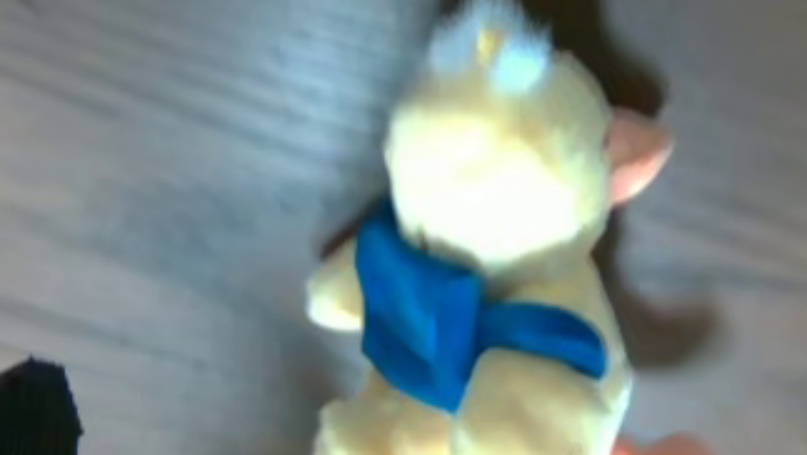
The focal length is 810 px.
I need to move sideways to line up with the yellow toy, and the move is 0.2 inches right.
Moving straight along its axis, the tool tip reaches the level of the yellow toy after 1.4 inches.
